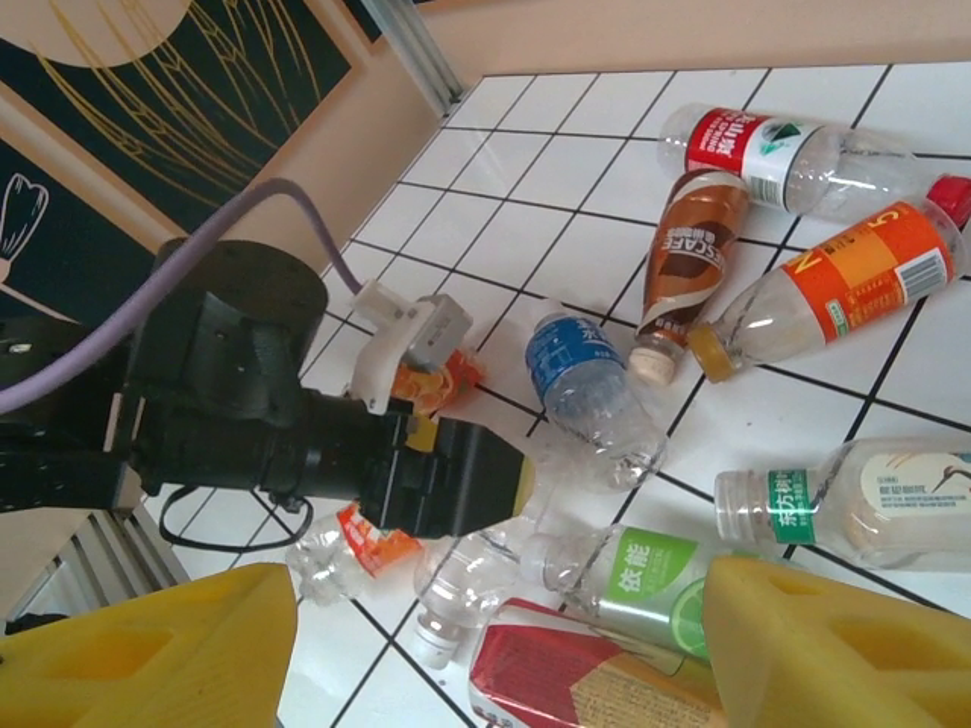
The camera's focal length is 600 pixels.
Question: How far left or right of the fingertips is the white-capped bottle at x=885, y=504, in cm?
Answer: right by 18.6

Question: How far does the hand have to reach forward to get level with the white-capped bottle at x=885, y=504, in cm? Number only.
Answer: 15.5

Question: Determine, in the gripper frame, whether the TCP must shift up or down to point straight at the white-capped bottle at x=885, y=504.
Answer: down

